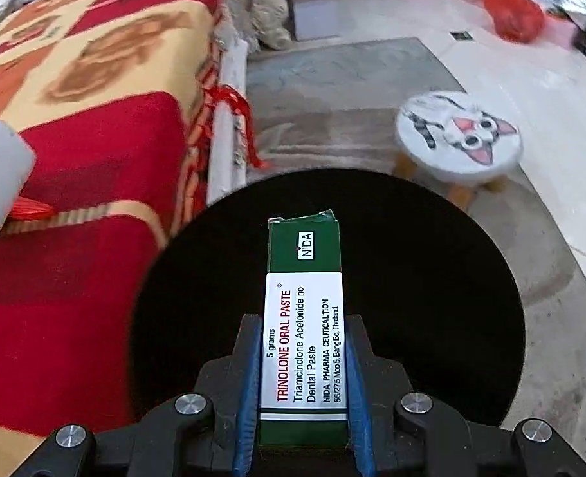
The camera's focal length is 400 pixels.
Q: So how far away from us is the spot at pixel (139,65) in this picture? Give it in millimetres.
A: I'd say 353 mm.
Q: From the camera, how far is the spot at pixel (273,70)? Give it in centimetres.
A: 123.5 cm.
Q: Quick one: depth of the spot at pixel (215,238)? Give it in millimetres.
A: Around 241 mm.
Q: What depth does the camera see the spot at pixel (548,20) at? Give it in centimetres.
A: Roughly 120.5 cm from the viewpoint.
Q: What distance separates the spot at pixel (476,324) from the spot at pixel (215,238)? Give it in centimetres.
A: Close to 16.2 cm.
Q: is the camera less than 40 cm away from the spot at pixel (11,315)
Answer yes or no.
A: yes
